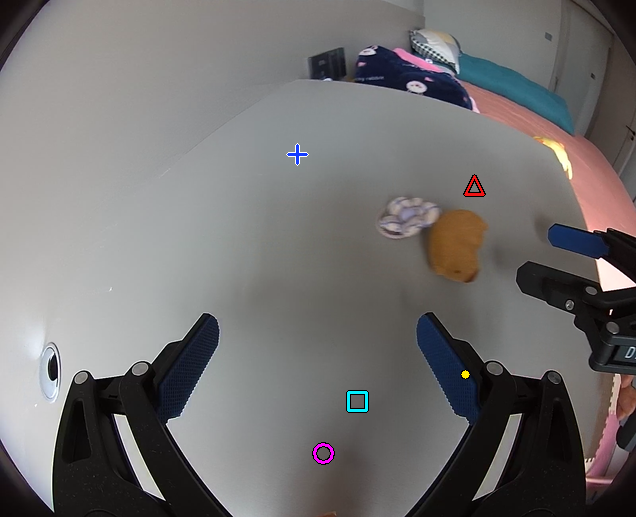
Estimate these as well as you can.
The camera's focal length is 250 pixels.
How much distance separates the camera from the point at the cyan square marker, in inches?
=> approximately 4.2 inches
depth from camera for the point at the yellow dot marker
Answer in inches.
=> approximately 2.5 inches
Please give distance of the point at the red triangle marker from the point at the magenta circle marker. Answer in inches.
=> approximately 9.3 inches
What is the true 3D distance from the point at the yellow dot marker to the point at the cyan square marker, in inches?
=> approximately 2.5 inches
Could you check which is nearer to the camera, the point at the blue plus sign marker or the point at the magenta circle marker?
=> the point at the magenta circle marker
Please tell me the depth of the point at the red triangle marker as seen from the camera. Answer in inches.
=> approximately 7.4 inches
